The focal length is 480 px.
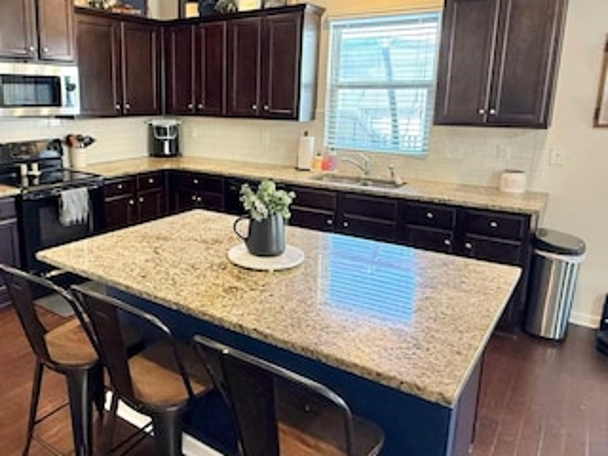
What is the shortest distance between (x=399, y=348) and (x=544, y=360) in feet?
7.75

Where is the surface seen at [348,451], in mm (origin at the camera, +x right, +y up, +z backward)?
(89, -547, -1274)

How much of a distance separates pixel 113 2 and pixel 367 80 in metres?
2.64

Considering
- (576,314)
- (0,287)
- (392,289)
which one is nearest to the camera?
(392,289)

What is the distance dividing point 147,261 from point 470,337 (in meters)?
1.24

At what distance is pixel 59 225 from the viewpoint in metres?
3.56

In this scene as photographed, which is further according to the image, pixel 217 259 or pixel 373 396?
pixel 217 259

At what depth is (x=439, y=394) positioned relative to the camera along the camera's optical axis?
127 centimetres

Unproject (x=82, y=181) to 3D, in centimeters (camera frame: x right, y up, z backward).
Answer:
(-189, 40, -375)

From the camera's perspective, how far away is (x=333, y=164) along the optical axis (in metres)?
4.50

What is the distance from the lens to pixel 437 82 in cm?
379

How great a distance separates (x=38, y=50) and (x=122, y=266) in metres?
2.62

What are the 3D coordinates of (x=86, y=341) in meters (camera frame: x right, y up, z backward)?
(-0.92, -0.47, -1.90)

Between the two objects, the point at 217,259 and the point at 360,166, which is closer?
the point at 217,259

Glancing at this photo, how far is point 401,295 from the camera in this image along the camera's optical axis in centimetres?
189

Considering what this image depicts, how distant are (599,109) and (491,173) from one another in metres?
0.78

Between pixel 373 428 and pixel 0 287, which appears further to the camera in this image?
pixel 0 287

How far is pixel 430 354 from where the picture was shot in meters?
1.45

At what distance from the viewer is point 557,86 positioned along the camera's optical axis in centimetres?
374

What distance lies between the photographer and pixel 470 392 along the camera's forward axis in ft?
6.48

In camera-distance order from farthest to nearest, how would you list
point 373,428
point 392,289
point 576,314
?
point 576,314, point 392,289, point 373,428

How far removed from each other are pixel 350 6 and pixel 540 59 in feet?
5.11

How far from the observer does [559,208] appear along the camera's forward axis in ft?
12.9
